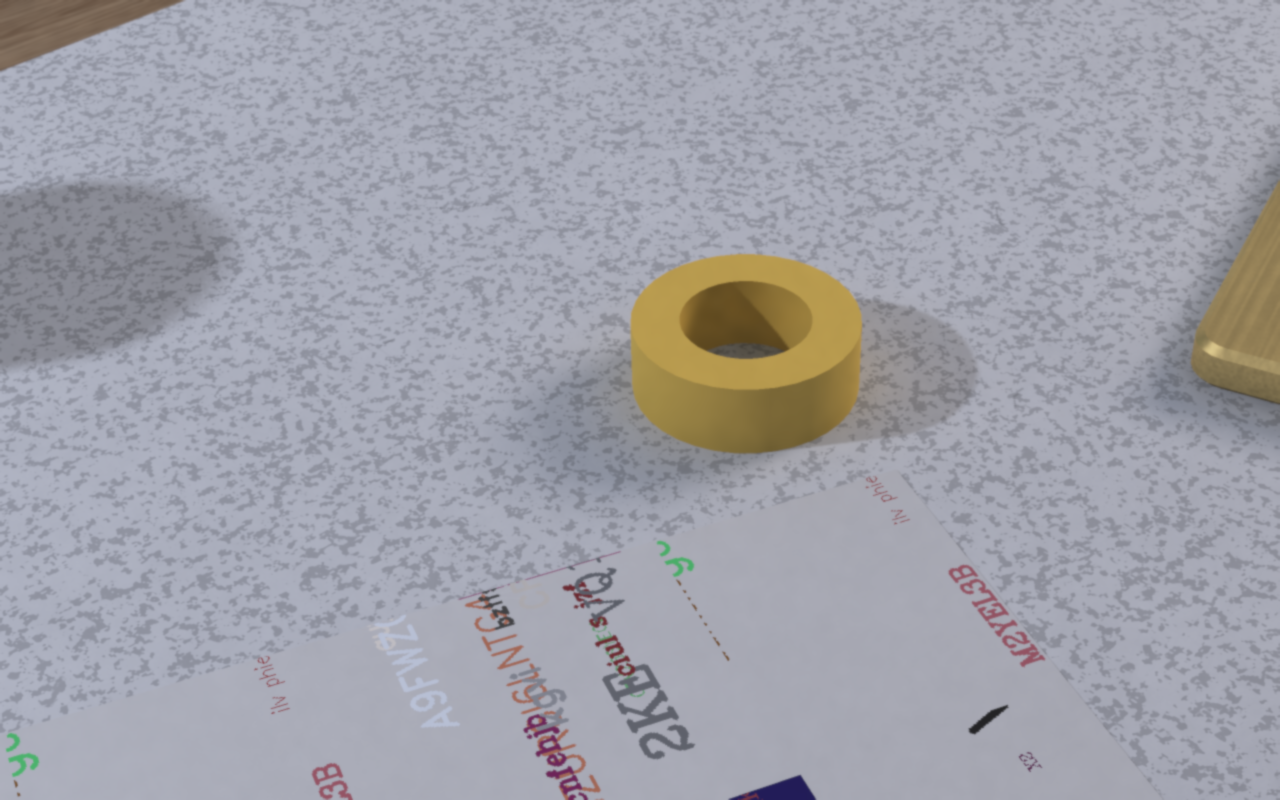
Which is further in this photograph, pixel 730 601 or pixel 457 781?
pixel 730 601

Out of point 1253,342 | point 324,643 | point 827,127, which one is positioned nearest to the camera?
point 324,643

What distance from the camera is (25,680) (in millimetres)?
459

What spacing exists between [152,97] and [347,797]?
29.2 centimetres

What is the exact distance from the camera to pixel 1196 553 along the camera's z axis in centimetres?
48.1

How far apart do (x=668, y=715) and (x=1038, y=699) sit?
0.250 ft

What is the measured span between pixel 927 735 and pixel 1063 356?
13.5 centimetres

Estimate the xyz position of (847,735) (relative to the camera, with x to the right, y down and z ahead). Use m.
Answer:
(0.042, 0.068, 0.440)

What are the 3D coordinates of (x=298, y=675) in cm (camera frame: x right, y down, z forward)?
(-7.2, 5.8, 45.8)

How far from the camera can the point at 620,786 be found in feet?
1.414

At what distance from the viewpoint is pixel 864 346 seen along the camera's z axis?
545 mm

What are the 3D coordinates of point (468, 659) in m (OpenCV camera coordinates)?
(-0.036, 0.055, 0.460)

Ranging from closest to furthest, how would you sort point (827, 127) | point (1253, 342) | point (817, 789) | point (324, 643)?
point (817, 789), point (324, 643), point (1253, 342), point (827, 127)

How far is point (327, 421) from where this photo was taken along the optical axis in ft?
1.725

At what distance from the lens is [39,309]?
0.566 metres

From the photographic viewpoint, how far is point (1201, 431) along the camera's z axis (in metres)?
0.515

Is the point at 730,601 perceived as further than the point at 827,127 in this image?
No

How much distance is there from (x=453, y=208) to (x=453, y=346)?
6.4 cm

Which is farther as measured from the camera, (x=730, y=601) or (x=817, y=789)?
(x=730, y=601)

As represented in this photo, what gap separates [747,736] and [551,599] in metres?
0.058

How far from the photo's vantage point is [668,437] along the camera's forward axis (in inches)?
20.39

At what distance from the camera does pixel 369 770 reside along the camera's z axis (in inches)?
17.16

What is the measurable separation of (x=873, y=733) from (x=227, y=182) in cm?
27.0
